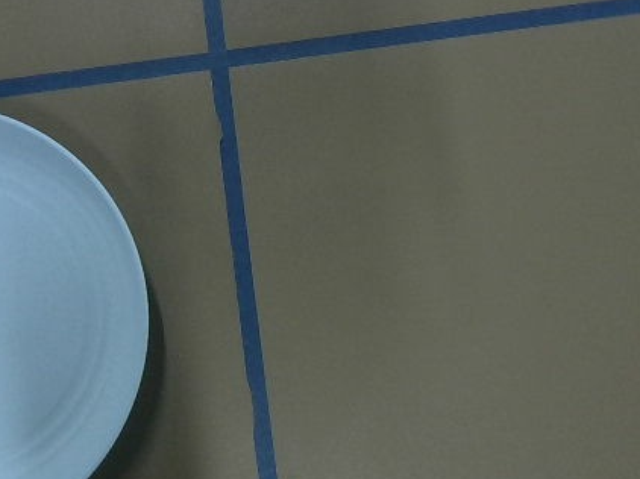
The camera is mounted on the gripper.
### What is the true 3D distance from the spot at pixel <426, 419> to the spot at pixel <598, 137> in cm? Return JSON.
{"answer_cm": 18.2}

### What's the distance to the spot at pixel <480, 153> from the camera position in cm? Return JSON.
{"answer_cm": 39.4}

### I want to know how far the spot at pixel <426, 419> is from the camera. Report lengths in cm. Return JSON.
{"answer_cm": 38.9}

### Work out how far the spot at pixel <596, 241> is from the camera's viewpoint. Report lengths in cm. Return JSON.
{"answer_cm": 39.5}

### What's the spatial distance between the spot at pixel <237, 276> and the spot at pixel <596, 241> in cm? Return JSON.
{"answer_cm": 19.9}

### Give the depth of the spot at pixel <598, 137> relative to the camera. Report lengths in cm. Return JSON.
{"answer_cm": 39.7}

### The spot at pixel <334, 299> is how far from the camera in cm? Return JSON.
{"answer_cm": 38.9}

